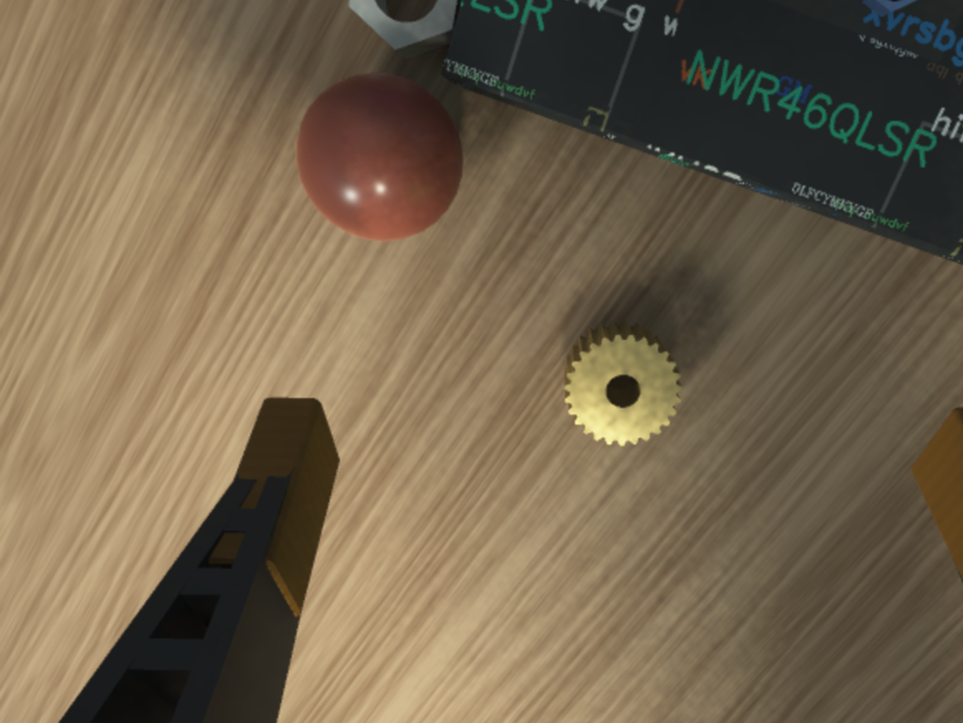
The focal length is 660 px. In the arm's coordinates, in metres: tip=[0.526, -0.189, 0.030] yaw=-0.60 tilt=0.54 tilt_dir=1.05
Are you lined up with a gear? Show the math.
Gear: at (630, 400)
Where the gripper would land: (606, 343)
Error right in the image ≈ 0.008 m
Error up in the image ≈ -0.017 m
Image right, in the arm's axes = (cos(yaw), sin(yaw)) = (cos(-0.60), sin(-0.60)) = (0.825, -0.565)
Image up, in the arm's axes = (-sin(yaw), cos(yaw)) = (0.565, 0.825)
Move = error right · image right + error up · image up = 0.008 · (0.825, -0.565) + (-0.017) · (0.565, 0.825) = (-0.003, -0.019) m
New position = tip + move = (0.526, -0.189) + (-0.003, -0.019) = (0.523, -0.208) m
Length of the move = √((-0.003)² + (-0.019)²) = 0.019 m
Lined up (within 0.02 m)? 0.019 < 0.02, so yes
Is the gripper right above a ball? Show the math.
Ball: at (378, 156)
Where the gripper would land: (606, 343)
Error right in the image ≈ -0.052 m
Error up in the image ≈ 0.047 m
Image right, in the arm's axes = (cos(yaw), sin(yaw)) = (cos(-0.60), sin(-0.60)) = (0.825, -0.565)
Image up, in the arm's axes = (-sin(yaw), cos(yaw)) = (0.565, 0.825)
Move = error right · image right + error up · image up = -0.052 · (0.825, -0.565) + 0.047 · (0.565, 0.825) = (-0.016, 0.068) m
New position = tip + move = (0.526, -0.189) + (-0.016, 0.068) = (0.510, -0.121) m
Length of the move = √((-0.016)² + 0.068²) = 0.070 m
Lined up (within 0.02 m)? 0.070 ≥ 0.02, so no
